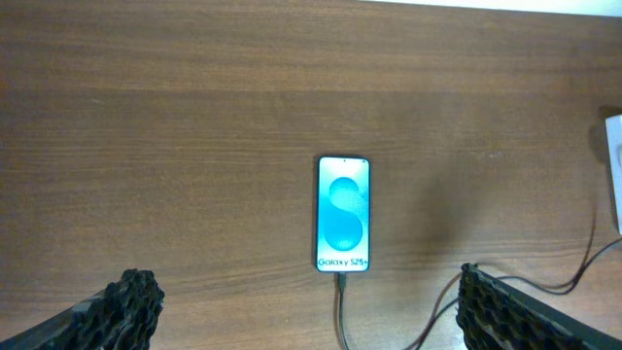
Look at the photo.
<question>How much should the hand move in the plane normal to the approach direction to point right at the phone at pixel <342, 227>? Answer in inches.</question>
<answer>Right by 1.7 inches; down by 7.3 inches.</answer>
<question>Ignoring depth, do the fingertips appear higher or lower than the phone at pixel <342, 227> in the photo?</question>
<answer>Lower.</answer>
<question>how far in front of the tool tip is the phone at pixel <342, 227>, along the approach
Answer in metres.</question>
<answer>Around 0.292 metres.</answer>
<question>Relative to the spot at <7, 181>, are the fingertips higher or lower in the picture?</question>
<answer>Lower.</answer>
